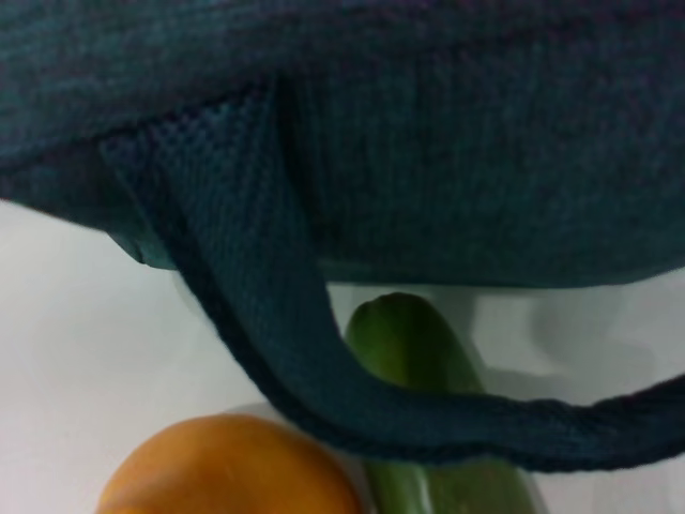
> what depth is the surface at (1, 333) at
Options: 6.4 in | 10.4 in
10.4 in
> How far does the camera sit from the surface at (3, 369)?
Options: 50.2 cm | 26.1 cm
26.1 cm
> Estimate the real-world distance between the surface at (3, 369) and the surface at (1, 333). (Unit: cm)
1.5 cm.
